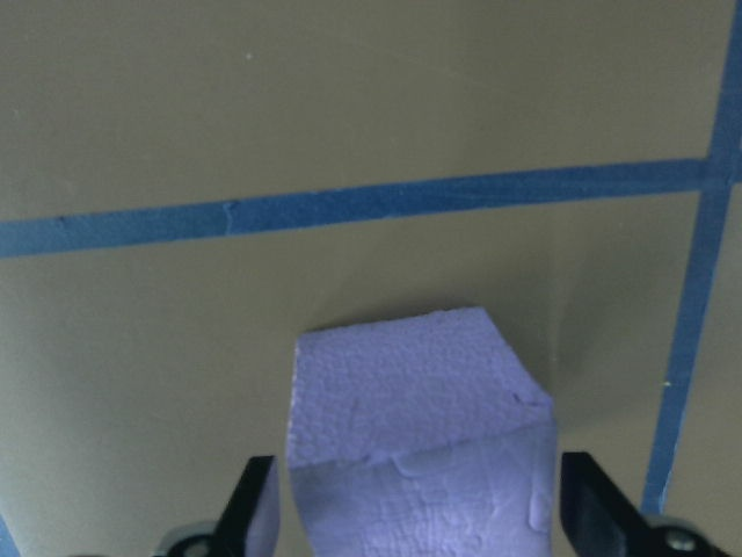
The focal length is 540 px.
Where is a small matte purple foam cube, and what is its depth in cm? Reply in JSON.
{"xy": [423, 428], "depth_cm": 11.8}
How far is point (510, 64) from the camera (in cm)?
13.8
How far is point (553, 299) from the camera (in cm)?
16.8
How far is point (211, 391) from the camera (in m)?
0.169
